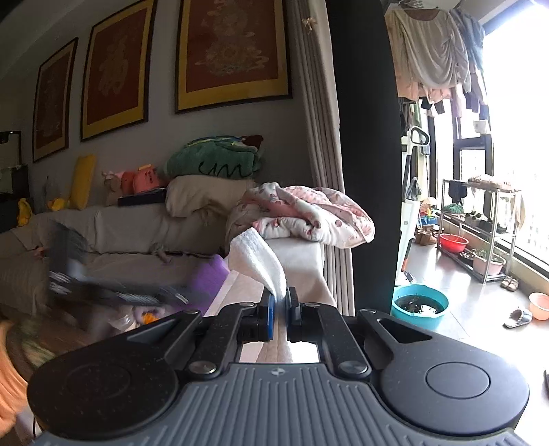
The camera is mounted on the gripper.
Straight-line distance, the grey sofa near [130, 233] to the white towel near [256, 259]: 1.4 m.
The teal basin near [420, 305] appears at a camera distance of 1.3 m.
The estimated depth of the green blanket near [216, 158] from the camera is 1.1 m.
The camera is separated from the point at [117, 107] by 1.4 m.
The camera depth at the grey sofa near [130, 233] is 1.3 m.
